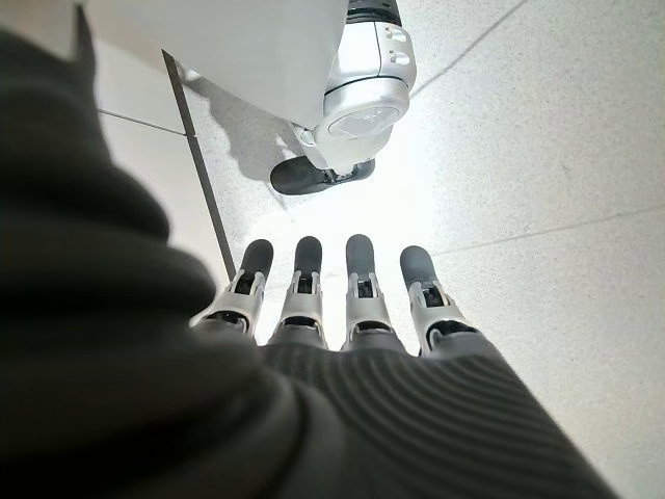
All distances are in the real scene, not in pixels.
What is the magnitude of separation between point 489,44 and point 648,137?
32.8cm

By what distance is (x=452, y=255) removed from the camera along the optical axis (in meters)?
0.572

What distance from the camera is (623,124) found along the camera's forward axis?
525 mm

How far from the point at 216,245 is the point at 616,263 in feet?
2.387

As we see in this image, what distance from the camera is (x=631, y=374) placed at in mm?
576

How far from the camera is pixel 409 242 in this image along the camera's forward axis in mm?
563

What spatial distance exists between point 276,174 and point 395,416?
1.689 ft

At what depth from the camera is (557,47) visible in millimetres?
521

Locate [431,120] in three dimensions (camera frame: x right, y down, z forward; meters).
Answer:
(0.223, -0.228, 0.541)

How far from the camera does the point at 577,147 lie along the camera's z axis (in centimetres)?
53.9

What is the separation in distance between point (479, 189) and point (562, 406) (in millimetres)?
463

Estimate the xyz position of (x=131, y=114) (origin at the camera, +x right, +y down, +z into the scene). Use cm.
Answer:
(-20.9, -16.3, 37.3)

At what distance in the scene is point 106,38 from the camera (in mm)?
355

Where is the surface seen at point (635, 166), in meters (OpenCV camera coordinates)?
(0.588, -0.147, 0.531)

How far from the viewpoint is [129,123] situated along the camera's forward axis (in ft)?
1.196

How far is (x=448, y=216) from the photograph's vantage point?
564mm

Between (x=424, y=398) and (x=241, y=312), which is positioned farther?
(x=241, y=312)

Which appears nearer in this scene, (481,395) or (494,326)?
(481,395)

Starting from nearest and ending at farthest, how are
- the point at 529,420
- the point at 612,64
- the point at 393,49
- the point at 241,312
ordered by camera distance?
the point at 529,420, the point at 241,312, the point at 393,49, the point at 612,64

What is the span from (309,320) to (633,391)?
84.8 centimetres

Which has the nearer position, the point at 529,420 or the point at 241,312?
the point at 529,420

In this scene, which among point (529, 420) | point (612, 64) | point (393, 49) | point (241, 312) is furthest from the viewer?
point (612, 64)

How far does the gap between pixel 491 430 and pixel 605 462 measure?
0.900 meters
